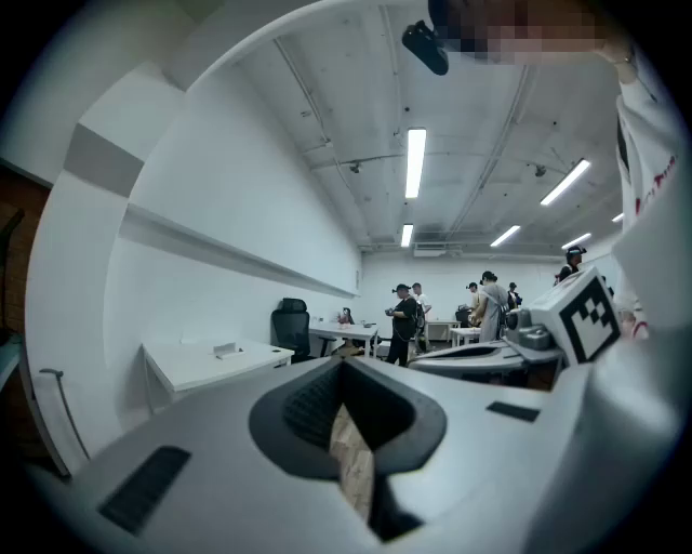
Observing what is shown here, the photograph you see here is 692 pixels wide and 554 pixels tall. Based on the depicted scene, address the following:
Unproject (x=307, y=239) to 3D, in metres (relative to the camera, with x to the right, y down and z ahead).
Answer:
(-0.505, -0.496, 2.095)

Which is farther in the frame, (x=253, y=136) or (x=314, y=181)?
(x=314, y=181)

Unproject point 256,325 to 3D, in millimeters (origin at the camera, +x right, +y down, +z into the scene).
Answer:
(-860, 466, 1429)

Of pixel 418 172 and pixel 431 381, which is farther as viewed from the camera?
pixel 418 172

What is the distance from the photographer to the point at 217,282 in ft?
3.48

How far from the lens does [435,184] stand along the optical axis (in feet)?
8.30

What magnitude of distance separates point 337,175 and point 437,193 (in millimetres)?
1955

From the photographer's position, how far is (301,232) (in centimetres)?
194.7

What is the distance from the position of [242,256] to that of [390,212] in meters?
3.15

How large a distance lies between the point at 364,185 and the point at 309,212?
124.5 cm

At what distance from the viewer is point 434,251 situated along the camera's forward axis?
443.2 cm

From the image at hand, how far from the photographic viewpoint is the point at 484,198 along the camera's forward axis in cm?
264.7

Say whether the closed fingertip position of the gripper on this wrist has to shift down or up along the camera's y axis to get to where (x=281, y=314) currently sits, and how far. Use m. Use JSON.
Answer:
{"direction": "down", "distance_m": 0.362}

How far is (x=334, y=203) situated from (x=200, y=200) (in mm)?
2566

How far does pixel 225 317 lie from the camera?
43.69 inches

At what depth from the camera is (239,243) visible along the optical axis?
3.600 feet

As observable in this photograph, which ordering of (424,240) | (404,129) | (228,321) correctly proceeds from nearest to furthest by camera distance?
(228,321)
(404,129)
(424,240)

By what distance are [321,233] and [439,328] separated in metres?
4.24

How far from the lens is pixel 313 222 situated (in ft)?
7.29

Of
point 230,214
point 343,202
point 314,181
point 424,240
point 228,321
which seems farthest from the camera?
point 424,240

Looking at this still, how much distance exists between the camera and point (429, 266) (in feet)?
16.12

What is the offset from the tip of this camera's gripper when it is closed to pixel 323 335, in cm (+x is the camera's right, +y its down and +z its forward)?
(-27.9, 67.6, 182.6)

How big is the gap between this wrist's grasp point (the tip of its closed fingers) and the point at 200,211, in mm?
1219

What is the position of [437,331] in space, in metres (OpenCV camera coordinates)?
(2.687, 1.606, 4.286)

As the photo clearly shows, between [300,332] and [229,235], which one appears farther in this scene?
[300,332]

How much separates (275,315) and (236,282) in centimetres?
58.0

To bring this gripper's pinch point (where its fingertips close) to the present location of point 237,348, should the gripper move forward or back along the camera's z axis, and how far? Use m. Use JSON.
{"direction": "forward", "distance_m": 0.808}
